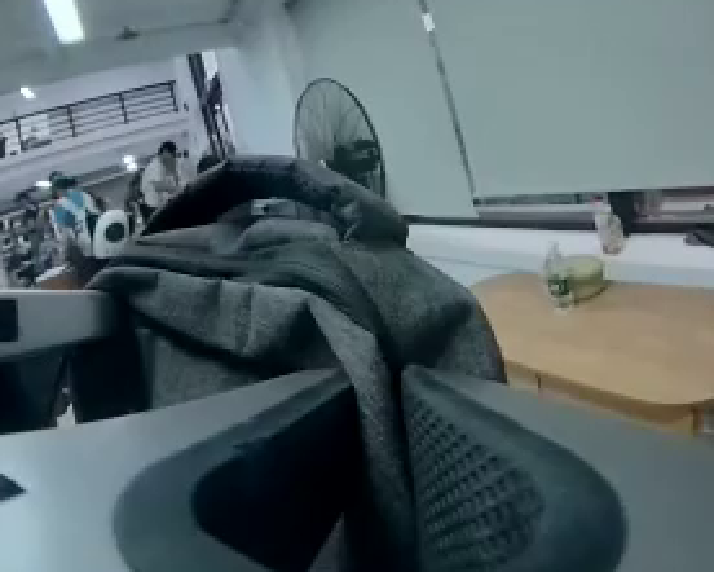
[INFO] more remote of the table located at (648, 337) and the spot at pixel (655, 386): table located at (648, 337)
